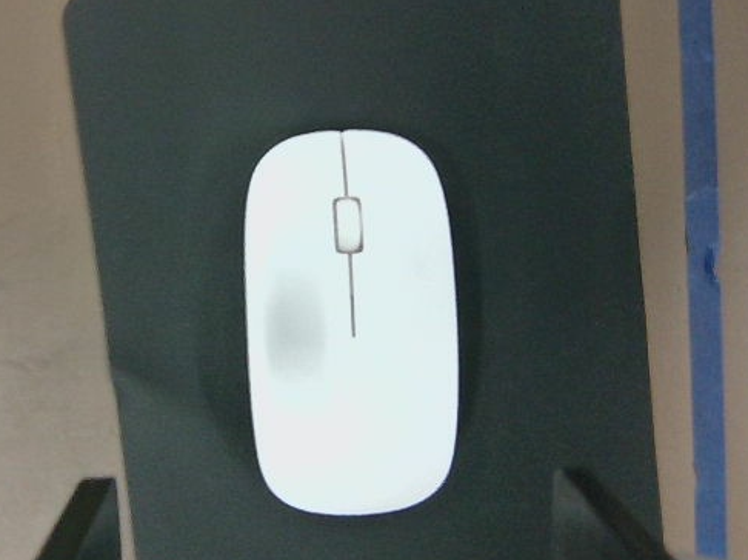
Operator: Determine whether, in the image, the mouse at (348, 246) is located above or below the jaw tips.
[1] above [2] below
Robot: 1
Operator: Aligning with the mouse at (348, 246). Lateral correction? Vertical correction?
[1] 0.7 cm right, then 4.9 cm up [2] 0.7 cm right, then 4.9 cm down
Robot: 1
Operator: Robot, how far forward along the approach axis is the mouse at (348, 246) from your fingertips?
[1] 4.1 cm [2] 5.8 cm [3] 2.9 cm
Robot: 1
